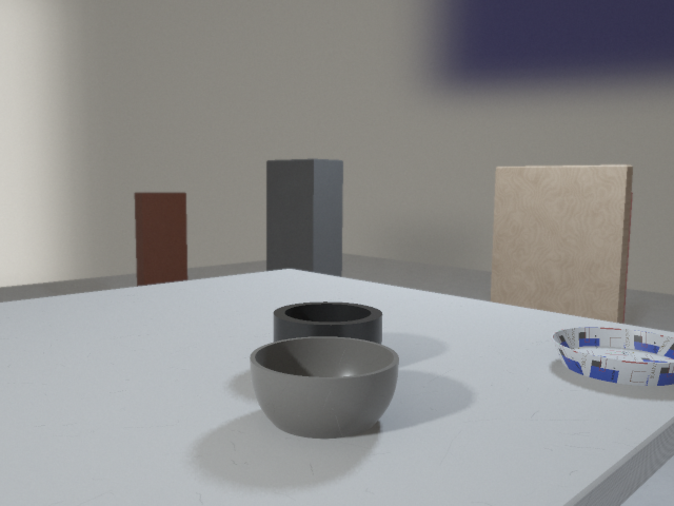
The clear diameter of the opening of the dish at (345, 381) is 95 mm.
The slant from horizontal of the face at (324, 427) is 60 degrees.
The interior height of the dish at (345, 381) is 41 mm.
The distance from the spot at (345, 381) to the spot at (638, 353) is 342 mm.
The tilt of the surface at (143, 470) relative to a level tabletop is 0 degrees.
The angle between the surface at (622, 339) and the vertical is 26 degrees.
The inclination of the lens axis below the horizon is 7 degrees.
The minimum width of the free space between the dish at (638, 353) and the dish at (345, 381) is 180 mm.
